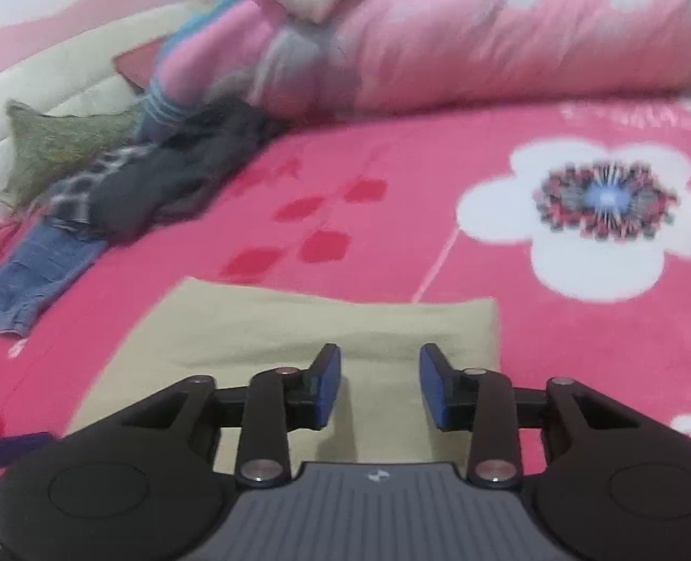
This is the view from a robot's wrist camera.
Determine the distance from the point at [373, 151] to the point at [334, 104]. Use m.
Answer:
0.150 m
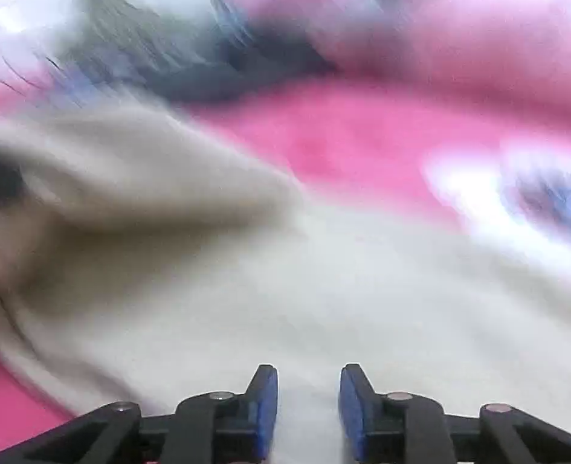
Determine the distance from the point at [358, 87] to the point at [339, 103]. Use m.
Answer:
0.100 m
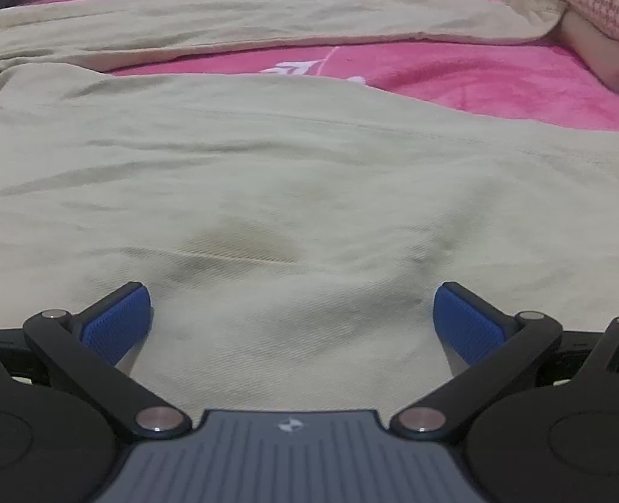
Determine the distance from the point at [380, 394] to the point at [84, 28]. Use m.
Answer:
0.456 m
